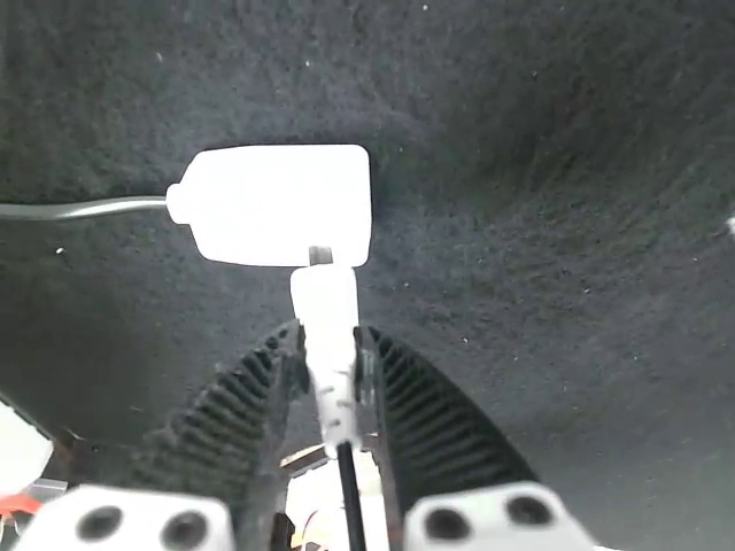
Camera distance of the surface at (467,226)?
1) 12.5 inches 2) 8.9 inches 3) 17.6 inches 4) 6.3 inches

4

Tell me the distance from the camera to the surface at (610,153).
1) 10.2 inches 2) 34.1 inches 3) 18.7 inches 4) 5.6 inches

4

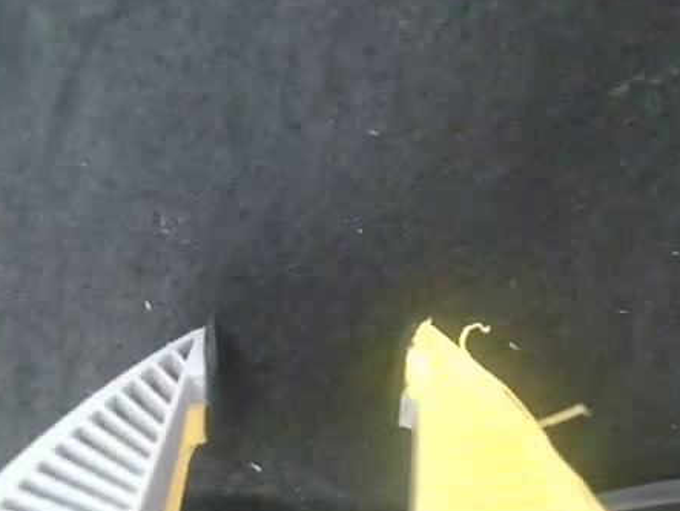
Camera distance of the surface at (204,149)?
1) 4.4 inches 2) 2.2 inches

1

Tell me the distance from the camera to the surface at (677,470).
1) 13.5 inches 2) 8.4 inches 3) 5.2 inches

3

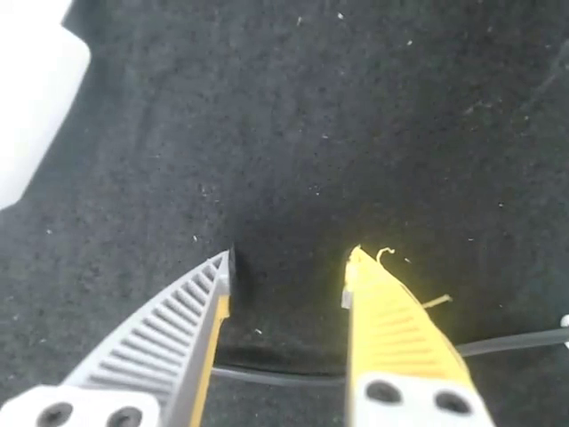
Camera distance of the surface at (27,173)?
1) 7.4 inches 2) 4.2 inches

2

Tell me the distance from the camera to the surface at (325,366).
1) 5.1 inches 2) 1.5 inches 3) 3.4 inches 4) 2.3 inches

1

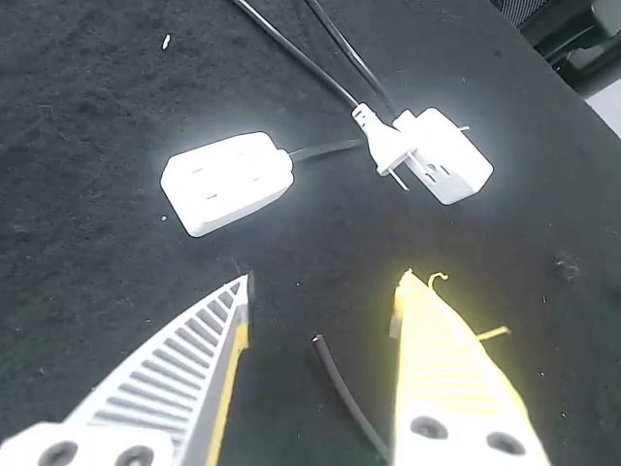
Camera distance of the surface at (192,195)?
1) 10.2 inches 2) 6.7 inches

2

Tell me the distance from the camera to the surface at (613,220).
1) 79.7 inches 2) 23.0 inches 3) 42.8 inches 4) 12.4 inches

4

